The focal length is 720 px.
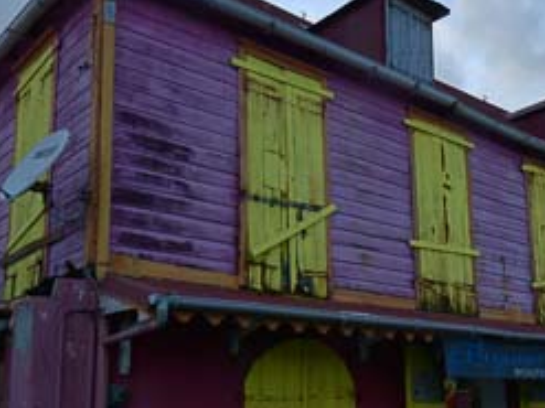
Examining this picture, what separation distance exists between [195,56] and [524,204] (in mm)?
6138

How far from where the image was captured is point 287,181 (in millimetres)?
9044

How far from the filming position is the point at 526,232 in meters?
11.7

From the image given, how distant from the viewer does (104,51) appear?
8258 mm

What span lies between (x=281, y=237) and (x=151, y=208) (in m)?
1.52

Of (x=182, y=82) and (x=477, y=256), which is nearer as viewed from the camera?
(x=182, y=82)

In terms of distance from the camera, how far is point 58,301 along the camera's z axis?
7.26 m

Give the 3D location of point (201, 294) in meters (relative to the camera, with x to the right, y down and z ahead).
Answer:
(-0.67, 0.91, 7.36)

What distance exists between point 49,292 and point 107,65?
241cm

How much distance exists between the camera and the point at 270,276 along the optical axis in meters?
8.50

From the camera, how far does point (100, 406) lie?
7155 mm

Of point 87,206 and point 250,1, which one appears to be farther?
point 250,1

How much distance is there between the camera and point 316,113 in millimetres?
9624

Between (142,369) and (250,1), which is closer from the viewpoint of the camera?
(142,369)

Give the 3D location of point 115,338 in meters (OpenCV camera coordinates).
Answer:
(-1.44, 1.29, 7.17)

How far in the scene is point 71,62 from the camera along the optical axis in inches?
356

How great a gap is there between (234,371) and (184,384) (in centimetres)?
61

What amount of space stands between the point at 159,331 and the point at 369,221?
10.8 ft

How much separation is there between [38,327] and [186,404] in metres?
1.65

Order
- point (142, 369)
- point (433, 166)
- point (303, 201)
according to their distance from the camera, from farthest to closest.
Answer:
point (433, 166) > point (303, 201) > point (142, 369)

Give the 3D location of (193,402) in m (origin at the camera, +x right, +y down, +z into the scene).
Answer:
(-0.82, 2.10, 7.75)

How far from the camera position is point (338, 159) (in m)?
9.66

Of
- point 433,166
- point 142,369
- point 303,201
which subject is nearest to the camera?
point 142,369
